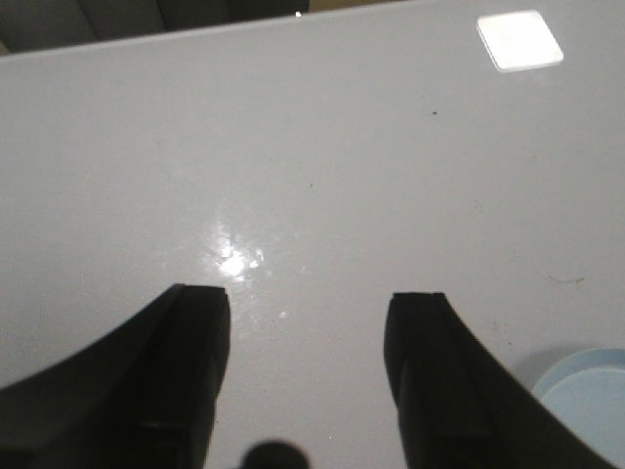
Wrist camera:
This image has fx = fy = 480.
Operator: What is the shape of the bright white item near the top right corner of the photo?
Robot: It appears as a four-sided shape with rounded corners.
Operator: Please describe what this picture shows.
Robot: The picture shows a pale, glossy surface with a bright reflection and a few small marks, a pale blue round object partly in view at the lower right, a white item near the top right, and the dark fingers of a gripper at the bottom.
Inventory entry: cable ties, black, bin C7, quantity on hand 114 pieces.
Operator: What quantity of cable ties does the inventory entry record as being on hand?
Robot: The inventory entry records 114 pieces on hand.
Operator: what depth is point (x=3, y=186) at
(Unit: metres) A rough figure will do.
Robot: approximately 0.49 meters
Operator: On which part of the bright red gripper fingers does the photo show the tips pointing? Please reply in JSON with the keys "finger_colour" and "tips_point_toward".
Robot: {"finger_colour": "black, not bright red", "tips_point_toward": "the top of the photo"}
